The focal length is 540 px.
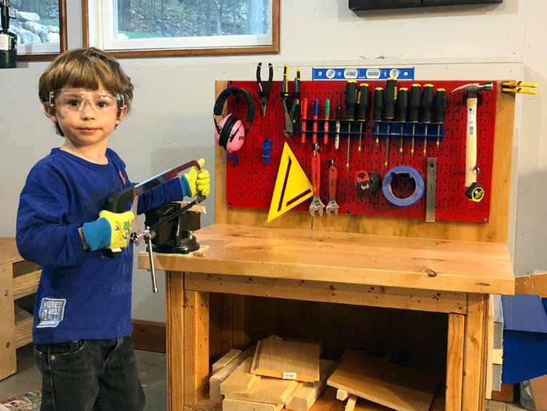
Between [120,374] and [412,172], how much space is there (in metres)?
1.03

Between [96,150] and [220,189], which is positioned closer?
[96,150]

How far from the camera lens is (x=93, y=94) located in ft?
4.24

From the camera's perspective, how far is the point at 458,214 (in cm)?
168

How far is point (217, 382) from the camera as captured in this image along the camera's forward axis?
1.51m

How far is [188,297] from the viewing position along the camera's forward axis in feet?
4.83

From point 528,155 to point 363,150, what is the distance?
783mm

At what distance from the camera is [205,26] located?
8.18 feet

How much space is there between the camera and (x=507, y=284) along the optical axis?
3.87ft

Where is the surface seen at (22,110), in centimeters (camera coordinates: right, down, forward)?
(-122, -46, 262)

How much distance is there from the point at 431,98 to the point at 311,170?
0.43m

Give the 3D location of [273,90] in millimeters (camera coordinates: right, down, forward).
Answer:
(0, -382, 1798)

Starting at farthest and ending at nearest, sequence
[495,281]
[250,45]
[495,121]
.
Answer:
1. [250,45]
2. [495,121]
3. [495,281]

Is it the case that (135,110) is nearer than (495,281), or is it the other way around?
(495,281)

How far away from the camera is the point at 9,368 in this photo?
2.28 metres

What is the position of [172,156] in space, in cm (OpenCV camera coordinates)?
(-45, -22, 244)

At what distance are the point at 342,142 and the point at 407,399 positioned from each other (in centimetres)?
80

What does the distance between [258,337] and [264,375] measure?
1.17 ft

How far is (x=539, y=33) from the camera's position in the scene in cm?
201

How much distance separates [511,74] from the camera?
78.4 inches

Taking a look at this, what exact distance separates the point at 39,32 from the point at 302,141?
1.72m

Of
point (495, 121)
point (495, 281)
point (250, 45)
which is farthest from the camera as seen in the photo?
point (250, 45)

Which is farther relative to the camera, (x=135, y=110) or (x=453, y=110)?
(x=135, y=110)
